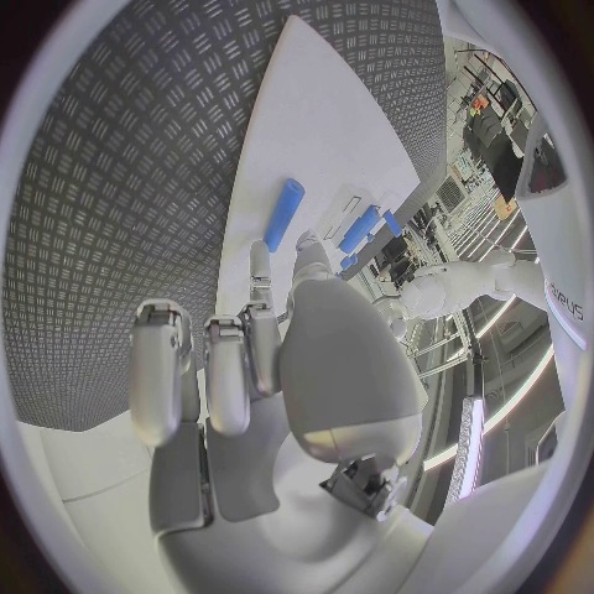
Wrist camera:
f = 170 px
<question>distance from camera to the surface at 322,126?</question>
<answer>0.084 metres</answer>
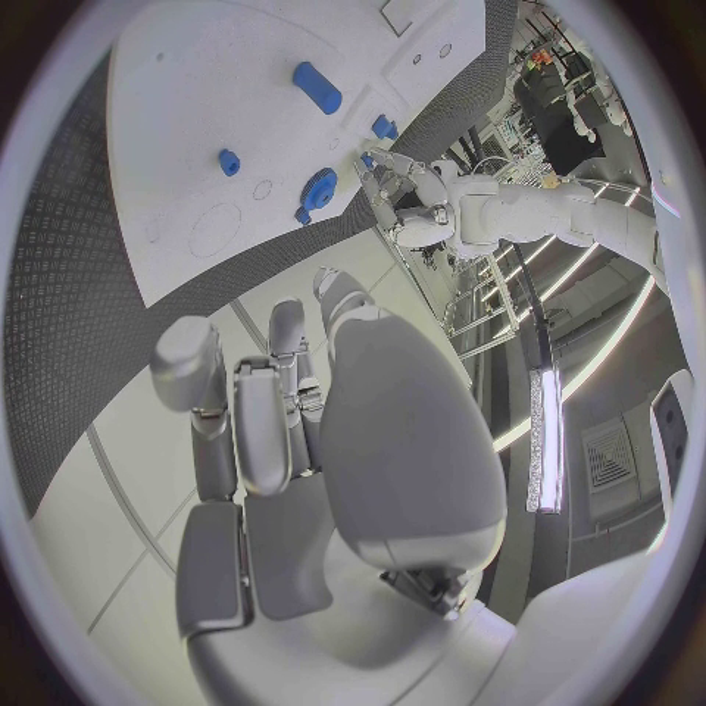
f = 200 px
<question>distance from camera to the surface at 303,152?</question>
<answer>0.175 metres</answer>
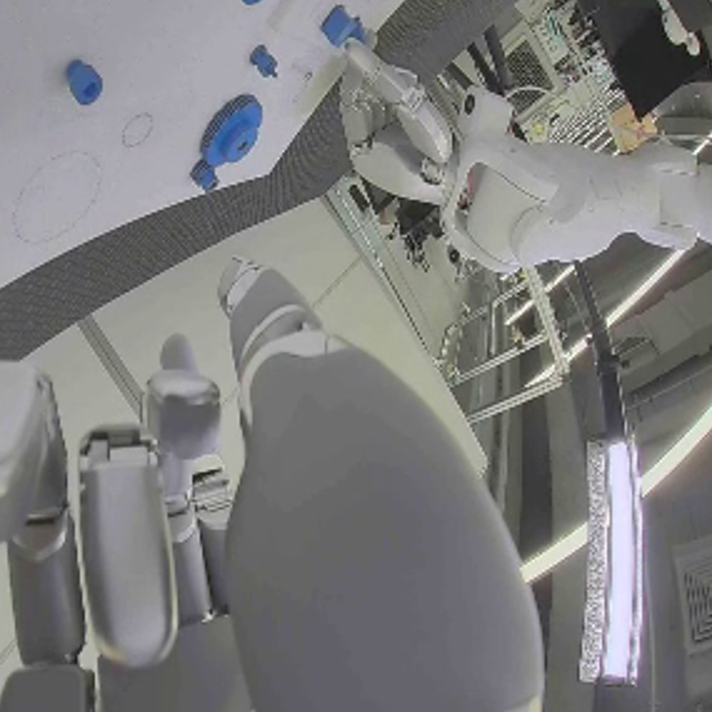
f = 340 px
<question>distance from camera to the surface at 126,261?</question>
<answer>0.297 metres</answer>
